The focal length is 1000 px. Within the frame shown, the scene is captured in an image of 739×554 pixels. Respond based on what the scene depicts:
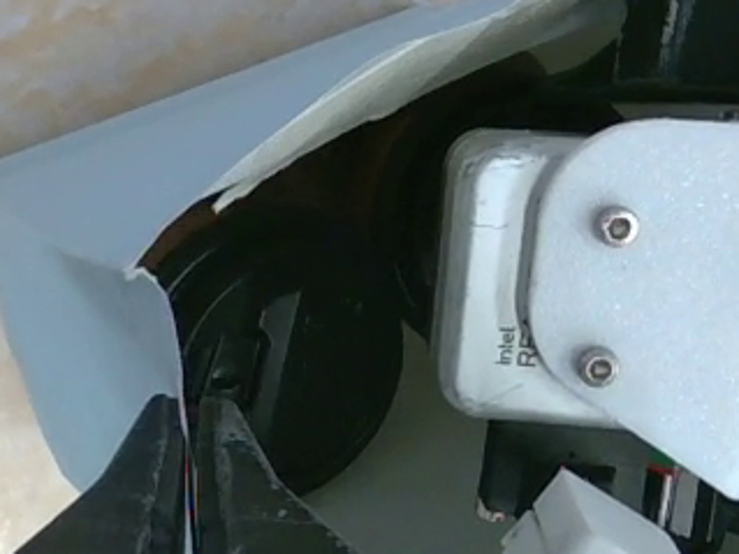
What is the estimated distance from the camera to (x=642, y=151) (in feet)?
0.471

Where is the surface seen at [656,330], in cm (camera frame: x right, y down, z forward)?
(3.9, 0.7, 14.8)

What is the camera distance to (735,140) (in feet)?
0.471

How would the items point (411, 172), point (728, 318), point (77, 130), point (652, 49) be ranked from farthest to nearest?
point (77, 130)
point (411, 172)
point (652, 49)
point (728, 318)

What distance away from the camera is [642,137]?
0.470ft

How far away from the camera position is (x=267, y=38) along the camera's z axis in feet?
1.328

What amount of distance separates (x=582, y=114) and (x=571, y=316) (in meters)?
0.087

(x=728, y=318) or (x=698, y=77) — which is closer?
(x=728, y=318)

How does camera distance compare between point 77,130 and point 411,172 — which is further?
point 77,130

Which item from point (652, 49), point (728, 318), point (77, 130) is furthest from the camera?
point (77, 130)

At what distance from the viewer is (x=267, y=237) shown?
0.267 m

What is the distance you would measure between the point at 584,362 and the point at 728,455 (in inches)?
0.97

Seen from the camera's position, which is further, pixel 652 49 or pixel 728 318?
pixel 652 49

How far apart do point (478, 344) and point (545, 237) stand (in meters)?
0.018

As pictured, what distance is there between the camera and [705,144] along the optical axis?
0.144 m

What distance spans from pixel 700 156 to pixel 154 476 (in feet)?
0.281

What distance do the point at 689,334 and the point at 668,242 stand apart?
0.044 feet

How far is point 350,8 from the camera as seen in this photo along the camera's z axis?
1.375 feet

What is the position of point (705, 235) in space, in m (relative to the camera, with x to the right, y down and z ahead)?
(0.044, -0.006, 0.146)

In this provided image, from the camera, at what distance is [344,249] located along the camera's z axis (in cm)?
28.4

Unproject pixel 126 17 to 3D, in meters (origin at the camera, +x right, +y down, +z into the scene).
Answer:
(-0.095, -0.101, 0.379)

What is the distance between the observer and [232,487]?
103 mm
